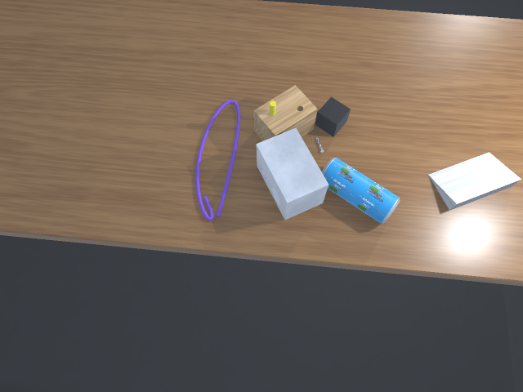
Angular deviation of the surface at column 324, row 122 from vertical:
1 degree
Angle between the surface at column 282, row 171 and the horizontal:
0 degrees
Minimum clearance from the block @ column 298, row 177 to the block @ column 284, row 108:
0.7 centimetres
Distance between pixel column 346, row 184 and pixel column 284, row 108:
17.1 centimetres
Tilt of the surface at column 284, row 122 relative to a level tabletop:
1 degree
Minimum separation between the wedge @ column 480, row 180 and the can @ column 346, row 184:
8.7 centimetres
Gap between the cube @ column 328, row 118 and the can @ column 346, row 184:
6.1 centimetres
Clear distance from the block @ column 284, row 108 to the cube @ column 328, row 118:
0.8 centimetres
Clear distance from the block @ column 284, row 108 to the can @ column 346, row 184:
8.0 centimetres
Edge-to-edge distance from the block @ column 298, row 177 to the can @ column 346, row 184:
0.6 centimetres
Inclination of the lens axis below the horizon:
67 degrees
